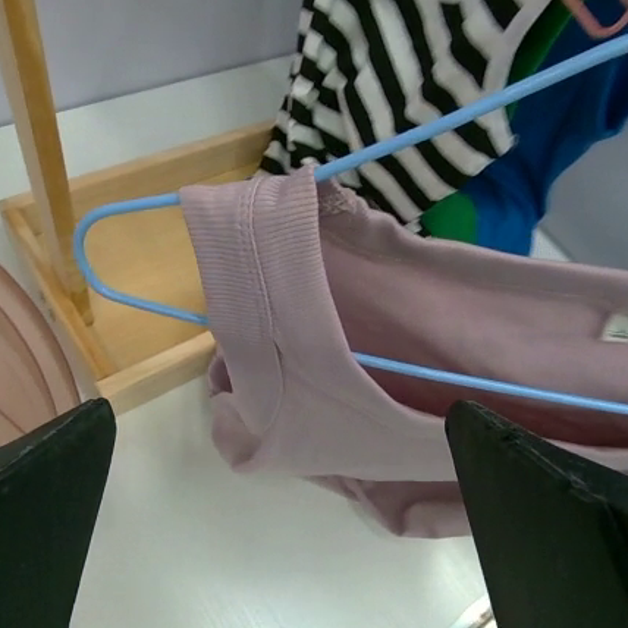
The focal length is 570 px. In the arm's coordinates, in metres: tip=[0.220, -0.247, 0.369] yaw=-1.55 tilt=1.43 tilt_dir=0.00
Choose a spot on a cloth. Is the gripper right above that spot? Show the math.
Cloth: pixel (389, 60)
Spot straight below the gripper: (202, 607)
Offset right in the image ≈ 0.107 m
Offset up in the image ≈ 0.406 m
Image right, in the arm's axes = (cos(yaw), sin(yaw)) = (cos(-1.55), sin(-1.55)) = (0.021, -1.000)
Image up, in the arm's axes = (-sin(yaw), cos(yaw)) = (1.000, 0.021)
Move = offset right × image right + offset up × image up = 0.107 × (0.021, -1.000) + 0.406 × (1.000, 0.021) = (0.408, -0.098) m
New position = tip + move = (0.220, -0.247) + (0.408, -0.098) = (0.628, -0.345) m
Length of the move = √(0.408² + (-0.098)²) = 0.420 m
Lined up (within 0.02 m)? 0.420 ≥ 0.02, so no
